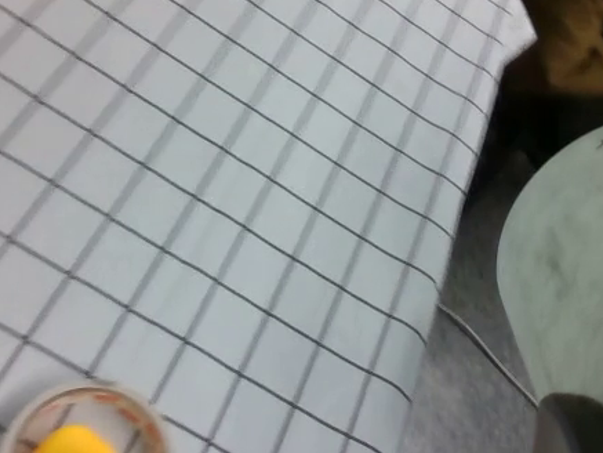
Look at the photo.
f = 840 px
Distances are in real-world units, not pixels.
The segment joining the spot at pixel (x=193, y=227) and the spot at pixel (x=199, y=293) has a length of 4.3cm.
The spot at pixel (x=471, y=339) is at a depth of 148.9cm.
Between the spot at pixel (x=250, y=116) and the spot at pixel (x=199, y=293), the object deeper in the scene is the spot at pixel (x=250, y=116).
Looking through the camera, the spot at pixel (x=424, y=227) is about 57.4cm away.
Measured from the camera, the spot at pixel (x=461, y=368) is 145.3cm away.
